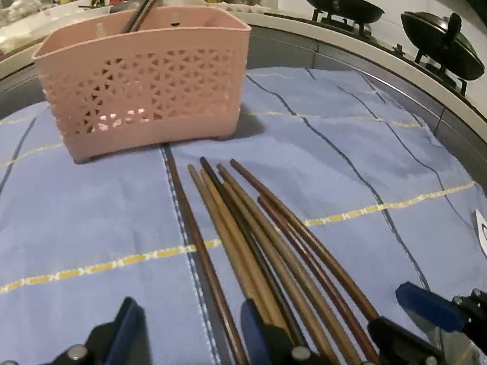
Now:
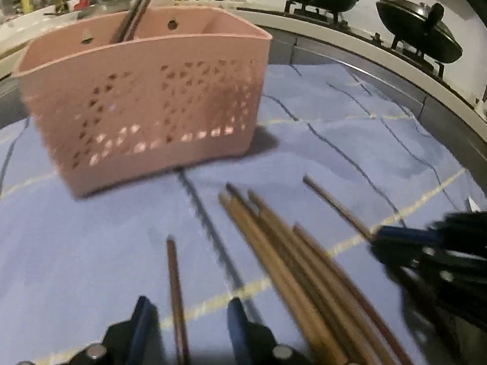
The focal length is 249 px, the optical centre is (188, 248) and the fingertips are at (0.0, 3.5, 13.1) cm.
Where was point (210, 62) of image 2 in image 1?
[192, 51]
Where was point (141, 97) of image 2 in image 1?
[133, 79]
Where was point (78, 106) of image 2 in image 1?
[81, 84]
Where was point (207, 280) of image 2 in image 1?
[167, 233]
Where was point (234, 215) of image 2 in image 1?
[198, 183]
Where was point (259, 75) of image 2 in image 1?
[238, 63]
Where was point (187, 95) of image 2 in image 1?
[173, 80]
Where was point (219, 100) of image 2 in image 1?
[202, 85]
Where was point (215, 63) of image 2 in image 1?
[196, 51]
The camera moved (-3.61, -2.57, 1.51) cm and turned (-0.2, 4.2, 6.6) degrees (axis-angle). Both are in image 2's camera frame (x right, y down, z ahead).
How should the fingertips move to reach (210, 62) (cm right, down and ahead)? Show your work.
In image 1: (192, 51)
Lens distortion: too large to triangulate
Depth ≈ 11.8 cm
Right of the camera ≈ 1.4 cm
Down from the camera ≈ -11.1 cm
From the fingertips = (right, down, depth) - fingertips = (1.4, -11.1, 11.8) - (0.0, 3.5, 13.1) = (1.4, -14.6, -1.3) cm
Between the fingers? no
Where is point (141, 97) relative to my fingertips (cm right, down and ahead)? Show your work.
In image 1: (133, 79)
Lens distortion: too large to triangulate
Depth ≈ 12.5 cm
Right of the camera ≈ -2.8 cm
Down from the camera ≈ -8.9 cm
From the fingertips = (right, down, depth) - fingertips = (-2.8, -8.9, 12.5) - (0.0, 3.5, 13.1) = (-2.8, -12.4, -0.6) cm
Between the fingers? no
